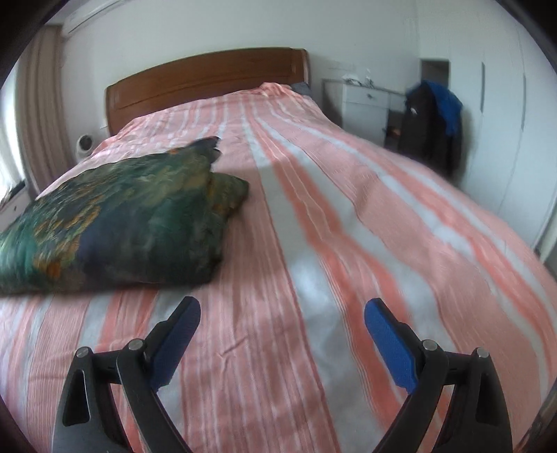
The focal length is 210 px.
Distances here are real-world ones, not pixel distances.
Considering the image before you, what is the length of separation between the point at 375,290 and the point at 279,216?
14.1 centimetres

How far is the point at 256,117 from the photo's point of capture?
1152mm

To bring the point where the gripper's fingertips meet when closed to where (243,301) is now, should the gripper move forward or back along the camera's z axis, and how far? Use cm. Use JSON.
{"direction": "forward", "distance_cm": 2.6}

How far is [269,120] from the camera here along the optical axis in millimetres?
1024

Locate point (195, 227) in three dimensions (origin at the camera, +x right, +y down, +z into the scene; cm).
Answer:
(-6.6, -0.9, 16.0)

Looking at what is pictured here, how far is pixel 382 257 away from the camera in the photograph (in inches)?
7.39

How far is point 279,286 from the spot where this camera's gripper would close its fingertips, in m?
0.034

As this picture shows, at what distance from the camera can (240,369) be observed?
0.372 feet

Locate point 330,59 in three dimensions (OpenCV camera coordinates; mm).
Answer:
(572, -2016, 1745)

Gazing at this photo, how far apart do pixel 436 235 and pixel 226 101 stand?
1827 mm

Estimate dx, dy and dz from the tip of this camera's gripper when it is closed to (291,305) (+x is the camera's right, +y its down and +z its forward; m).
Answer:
(0.007, 0.011, 0.019)

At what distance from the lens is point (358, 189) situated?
0.303 metres

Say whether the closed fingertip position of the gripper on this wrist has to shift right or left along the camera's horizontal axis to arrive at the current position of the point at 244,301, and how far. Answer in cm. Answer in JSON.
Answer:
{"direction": "left", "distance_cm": 2.8}

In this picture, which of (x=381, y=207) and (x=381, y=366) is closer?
(x=381, y=366)

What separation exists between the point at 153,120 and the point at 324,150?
1647mm

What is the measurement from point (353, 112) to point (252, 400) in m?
2.096

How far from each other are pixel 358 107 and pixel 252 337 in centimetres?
208.2

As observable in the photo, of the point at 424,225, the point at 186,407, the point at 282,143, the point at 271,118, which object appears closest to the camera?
the point at 186,407

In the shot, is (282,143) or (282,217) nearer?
(282,217)

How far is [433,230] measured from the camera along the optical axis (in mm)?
207

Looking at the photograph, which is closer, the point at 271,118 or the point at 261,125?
the point at 261,125

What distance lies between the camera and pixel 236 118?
120.1 cm

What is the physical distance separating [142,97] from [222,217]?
2.282 metres

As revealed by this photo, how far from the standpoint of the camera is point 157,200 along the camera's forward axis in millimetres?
157

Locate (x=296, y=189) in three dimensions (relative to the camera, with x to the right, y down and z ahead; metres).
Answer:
(0.025, -0.074, 0.316)

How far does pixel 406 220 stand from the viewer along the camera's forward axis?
231mm

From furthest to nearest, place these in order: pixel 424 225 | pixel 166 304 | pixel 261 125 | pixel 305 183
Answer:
1. pixel 261 125
2. pixel 305 183
3. pixel 424 225
4. pixel 166 304
